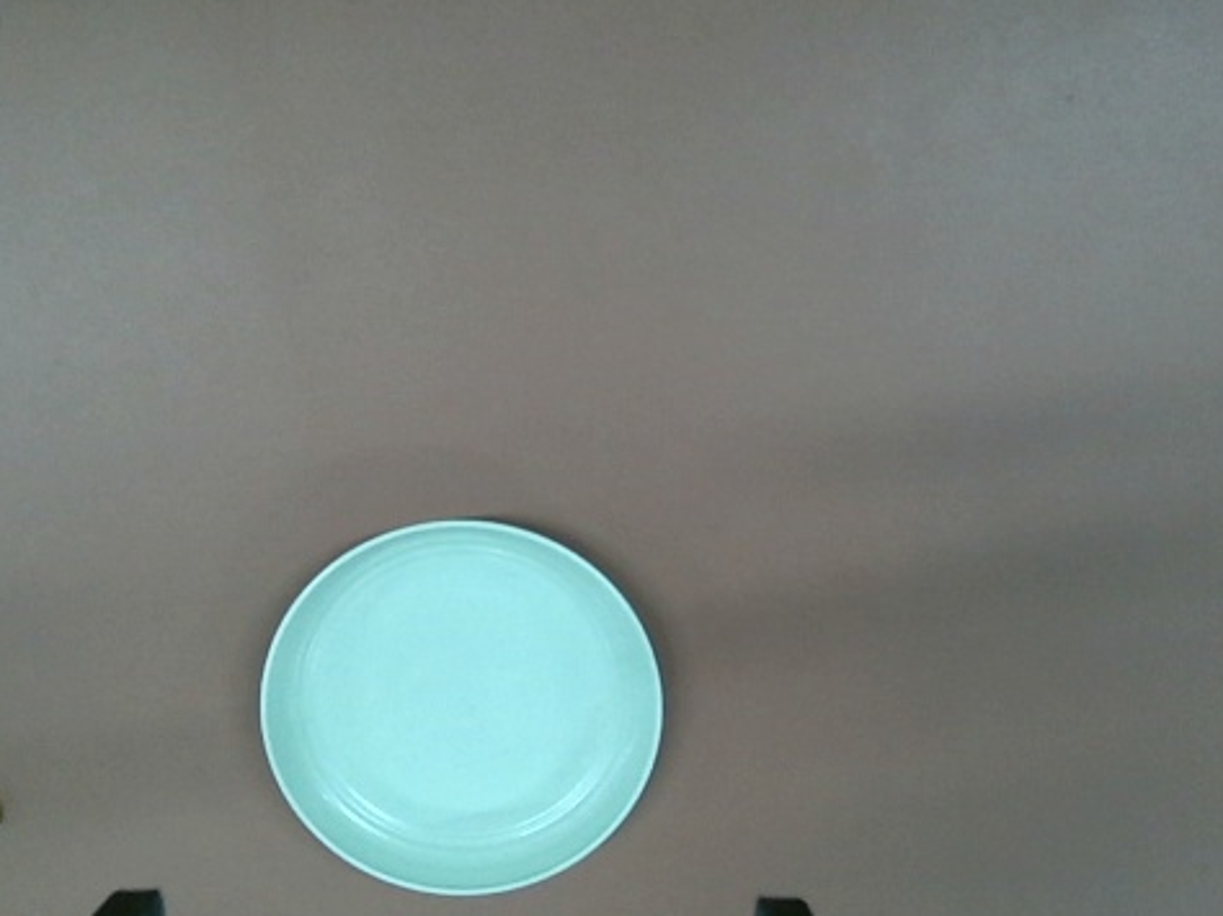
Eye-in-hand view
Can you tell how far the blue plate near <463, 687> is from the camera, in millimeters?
512mm.
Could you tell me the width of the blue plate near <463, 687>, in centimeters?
19.8cm.
